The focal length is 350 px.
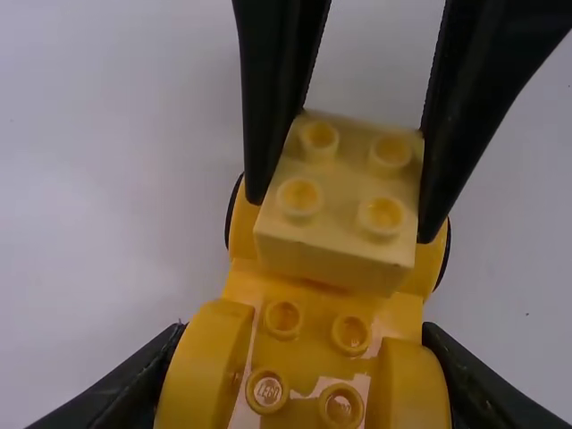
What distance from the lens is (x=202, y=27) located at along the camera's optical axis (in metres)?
0.18

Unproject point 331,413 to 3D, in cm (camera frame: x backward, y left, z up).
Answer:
(-7.3, -0.8, -4.1)

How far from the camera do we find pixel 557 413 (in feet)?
0.31

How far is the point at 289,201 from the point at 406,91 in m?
0.12

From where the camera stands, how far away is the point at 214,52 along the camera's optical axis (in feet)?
0.56

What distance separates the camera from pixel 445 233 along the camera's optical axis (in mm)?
87

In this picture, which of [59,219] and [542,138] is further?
[542,138]

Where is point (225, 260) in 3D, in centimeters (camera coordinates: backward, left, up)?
(-11.4, 2.2, -1.4)

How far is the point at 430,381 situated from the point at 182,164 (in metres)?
0.11

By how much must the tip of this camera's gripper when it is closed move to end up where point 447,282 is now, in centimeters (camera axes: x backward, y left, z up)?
(-1.9, -5.0, 1.3)

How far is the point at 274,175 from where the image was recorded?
0.08m

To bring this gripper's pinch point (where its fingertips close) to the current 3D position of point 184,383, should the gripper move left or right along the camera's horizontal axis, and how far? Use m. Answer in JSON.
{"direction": "left", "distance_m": 0.021}

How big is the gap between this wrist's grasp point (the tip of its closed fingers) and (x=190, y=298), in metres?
0.04

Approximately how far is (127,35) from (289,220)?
6.39 inches

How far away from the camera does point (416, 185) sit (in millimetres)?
78

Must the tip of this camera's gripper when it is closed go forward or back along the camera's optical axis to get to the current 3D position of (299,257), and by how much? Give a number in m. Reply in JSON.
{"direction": "back", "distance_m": 0.020}

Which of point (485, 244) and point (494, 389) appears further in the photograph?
point (485, 244)

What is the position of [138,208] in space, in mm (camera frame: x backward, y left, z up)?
(-123, 55, 3)

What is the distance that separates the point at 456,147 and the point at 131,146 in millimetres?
120

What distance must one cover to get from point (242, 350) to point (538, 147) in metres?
0.15

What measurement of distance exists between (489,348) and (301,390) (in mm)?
63

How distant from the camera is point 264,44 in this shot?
0.206ft

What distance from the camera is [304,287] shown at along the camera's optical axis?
8.5 cm

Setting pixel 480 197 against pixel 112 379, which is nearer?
pixel 112 379

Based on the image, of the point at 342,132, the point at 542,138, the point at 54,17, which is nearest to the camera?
the point at 342,132

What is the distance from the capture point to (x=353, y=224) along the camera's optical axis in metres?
0.07

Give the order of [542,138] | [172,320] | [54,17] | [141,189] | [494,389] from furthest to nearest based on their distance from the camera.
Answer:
1. [54,17]
2. [542,138]
3. [141,189]
4. [172,320]
5. [494,389]
